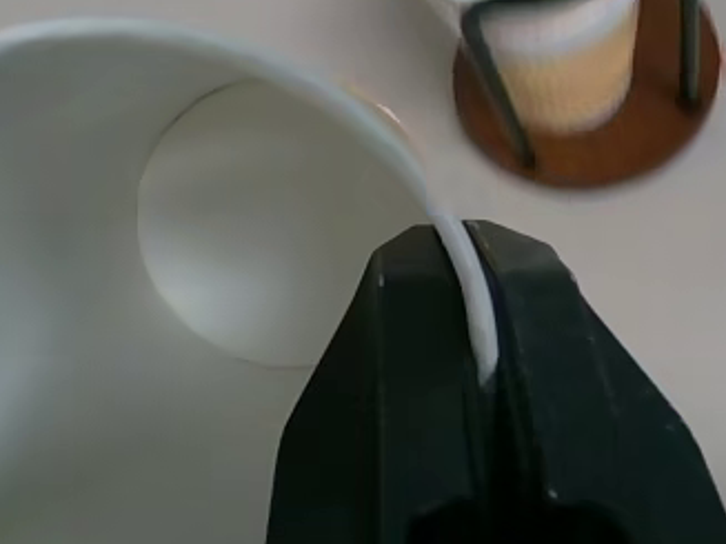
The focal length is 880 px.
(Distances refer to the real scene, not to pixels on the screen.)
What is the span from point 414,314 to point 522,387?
0.01 metres

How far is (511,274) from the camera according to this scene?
0.245 feet

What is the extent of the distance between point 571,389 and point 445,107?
305mm

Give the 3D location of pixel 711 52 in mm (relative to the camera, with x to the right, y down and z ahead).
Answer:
(133, -84, 327)

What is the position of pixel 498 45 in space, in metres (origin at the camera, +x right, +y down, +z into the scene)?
(0.043, -0.072, 0.273)

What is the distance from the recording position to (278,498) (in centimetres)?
6.3

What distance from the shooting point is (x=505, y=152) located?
0.34 metres

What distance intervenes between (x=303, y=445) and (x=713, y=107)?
30.4cm

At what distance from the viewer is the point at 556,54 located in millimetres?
276

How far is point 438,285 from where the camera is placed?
0.244 ft

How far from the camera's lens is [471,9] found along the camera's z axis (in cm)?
25.0

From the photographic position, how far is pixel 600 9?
258mm

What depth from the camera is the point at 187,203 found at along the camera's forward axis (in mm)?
142

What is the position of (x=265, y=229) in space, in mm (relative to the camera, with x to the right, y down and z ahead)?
(-16, -7, 143)

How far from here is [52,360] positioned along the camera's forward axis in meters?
0.12
